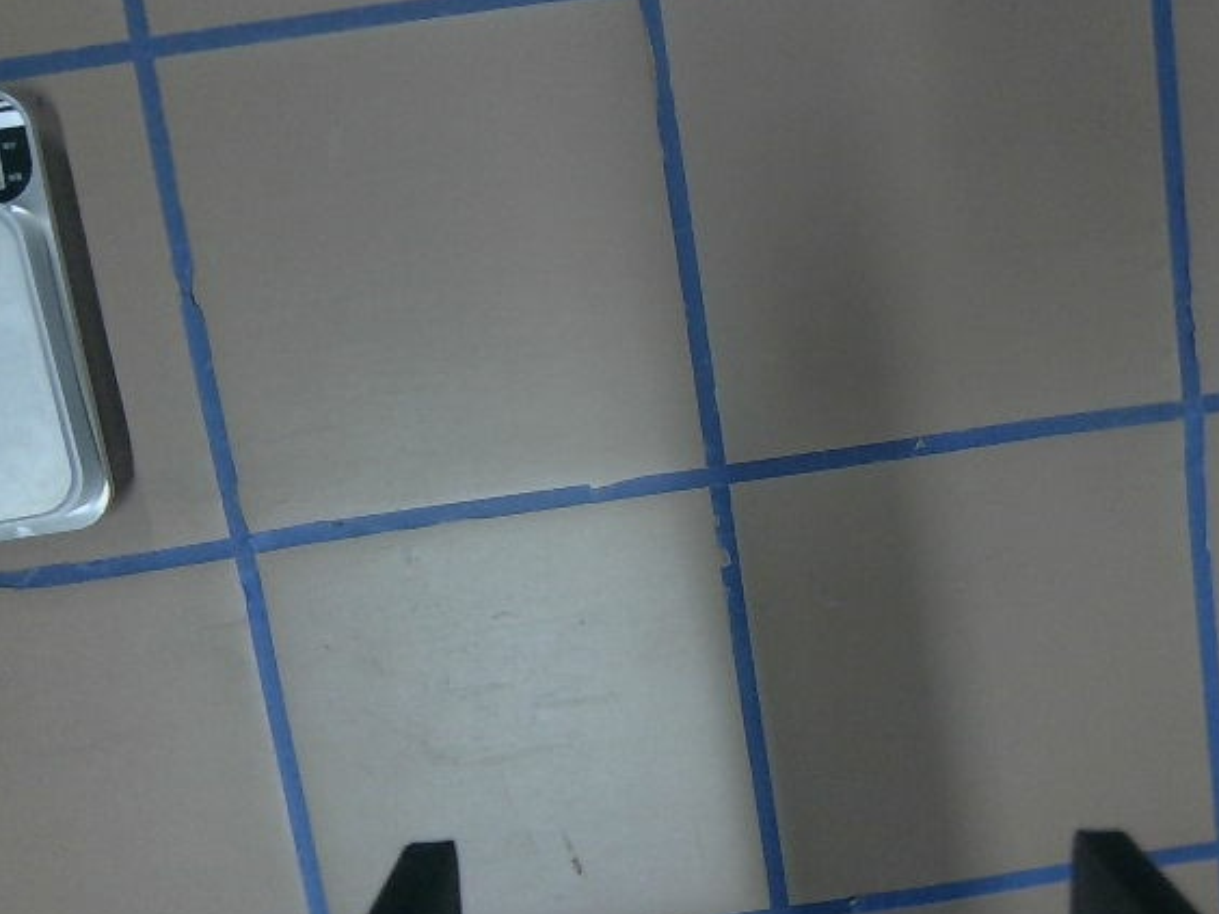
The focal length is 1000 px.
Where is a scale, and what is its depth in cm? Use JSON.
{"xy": [57, 461], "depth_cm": 45.8}
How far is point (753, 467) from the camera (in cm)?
50.3
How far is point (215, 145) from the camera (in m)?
0.48
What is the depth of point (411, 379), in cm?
49.4
